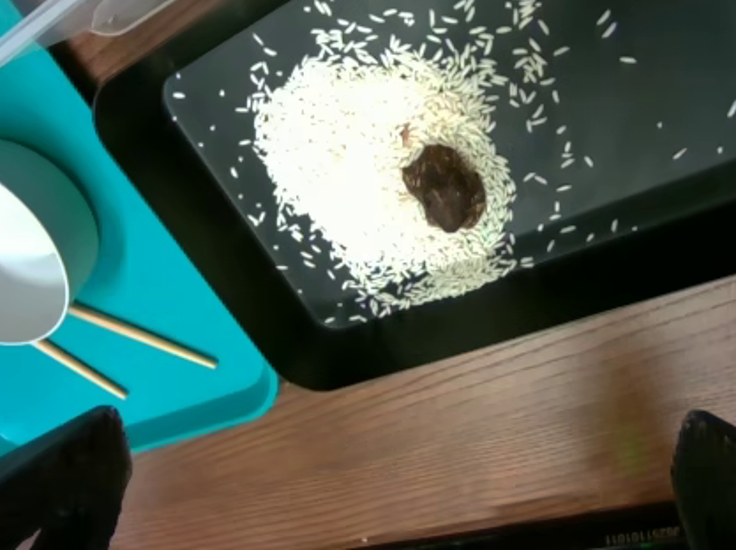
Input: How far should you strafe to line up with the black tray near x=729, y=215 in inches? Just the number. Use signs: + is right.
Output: +5.8
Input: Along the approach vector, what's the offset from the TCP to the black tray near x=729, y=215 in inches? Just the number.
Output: 6.4
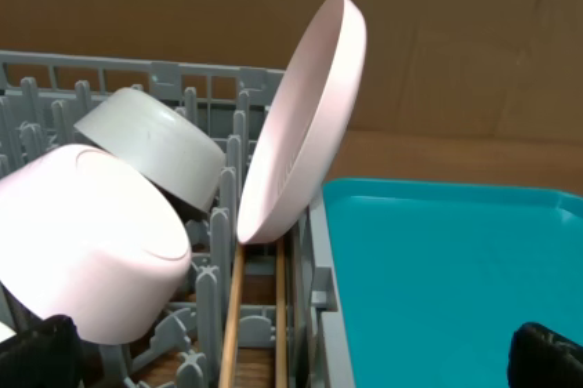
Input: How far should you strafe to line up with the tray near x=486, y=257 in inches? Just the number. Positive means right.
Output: +6.6
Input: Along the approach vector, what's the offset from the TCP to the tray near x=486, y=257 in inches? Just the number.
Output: 10.1
